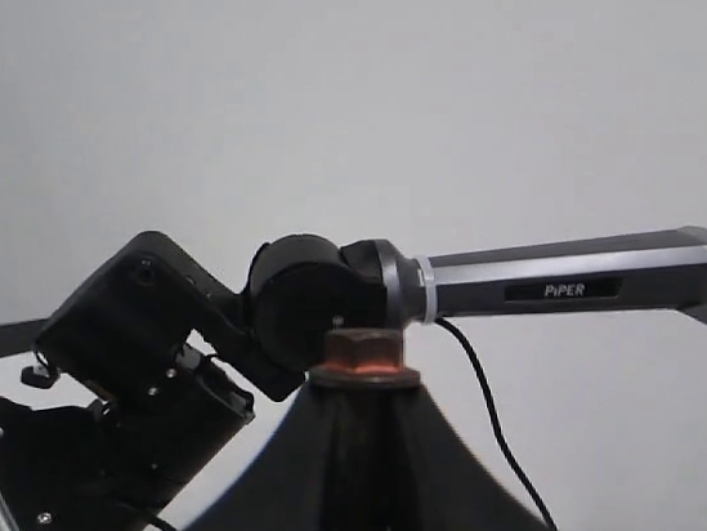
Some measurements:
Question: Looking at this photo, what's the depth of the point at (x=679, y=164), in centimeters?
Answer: Around 65.1 cm

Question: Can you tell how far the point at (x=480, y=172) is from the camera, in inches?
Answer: Around 28.5 in

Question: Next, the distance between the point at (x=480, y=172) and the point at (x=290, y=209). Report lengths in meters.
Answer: Around 0.250 m

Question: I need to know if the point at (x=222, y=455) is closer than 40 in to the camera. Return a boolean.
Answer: True

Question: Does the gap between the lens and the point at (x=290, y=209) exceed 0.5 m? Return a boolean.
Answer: True

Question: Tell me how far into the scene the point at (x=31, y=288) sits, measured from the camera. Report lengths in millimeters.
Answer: Around 1005 mm

